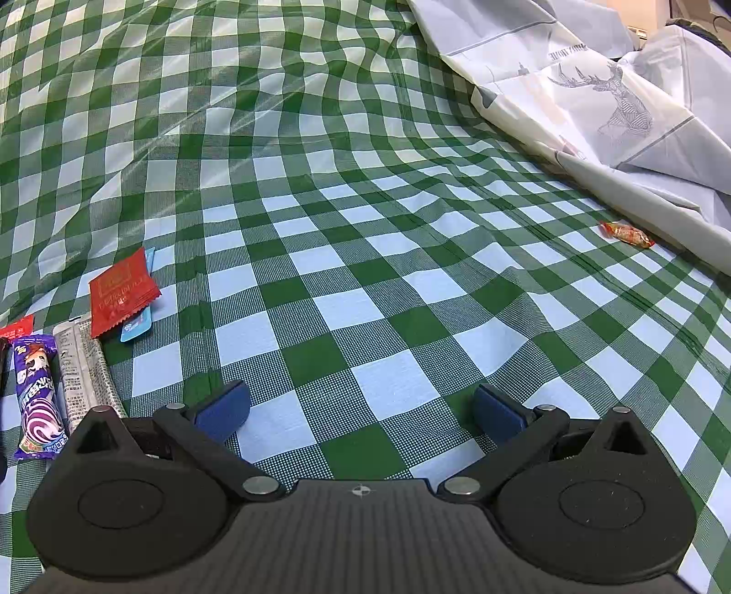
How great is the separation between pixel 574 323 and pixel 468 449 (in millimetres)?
112

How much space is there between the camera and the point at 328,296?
0.642ft

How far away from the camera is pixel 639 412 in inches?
4.76

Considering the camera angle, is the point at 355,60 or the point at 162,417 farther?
the point at 355,60

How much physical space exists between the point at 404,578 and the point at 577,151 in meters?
0.517

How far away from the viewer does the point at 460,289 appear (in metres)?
0.201

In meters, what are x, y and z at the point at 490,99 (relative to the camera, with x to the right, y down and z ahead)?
(0.183, -0.294, 0.400)

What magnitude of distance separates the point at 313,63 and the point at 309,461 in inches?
16.53

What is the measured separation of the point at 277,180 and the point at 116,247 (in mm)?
172

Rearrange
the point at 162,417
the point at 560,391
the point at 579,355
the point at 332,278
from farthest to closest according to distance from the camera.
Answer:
the point at 332,278 > the point at 579,355 > the point at 560,391 > the point at 162,417

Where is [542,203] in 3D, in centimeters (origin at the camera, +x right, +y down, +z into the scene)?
(19.6, -11.1, 32.2)

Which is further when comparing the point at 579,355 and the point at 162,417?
the point at 579,355

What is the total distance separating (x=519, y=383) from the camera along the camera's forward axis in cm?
14.2

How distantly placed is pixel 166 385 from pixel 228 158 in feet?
0.823

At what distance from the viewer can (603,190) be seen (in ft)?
1.074

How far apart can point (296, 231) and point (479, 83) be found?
1.201 feet

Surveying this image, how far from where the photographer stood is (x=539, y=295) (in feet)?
0.641

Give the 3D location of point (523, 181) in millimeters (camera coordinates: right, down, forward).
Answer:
(197, -152, 365)

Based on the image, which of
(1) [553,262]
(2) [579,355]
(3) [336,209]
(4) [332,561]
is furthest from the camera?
(3) [336,209]

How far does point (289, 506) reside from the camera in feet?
0.165

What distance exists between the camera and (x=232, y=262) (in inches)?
8.83

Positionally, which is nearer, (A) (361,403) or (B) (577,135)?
(A) (361,403)

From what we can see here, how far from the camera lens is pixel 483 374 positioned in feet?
0.491
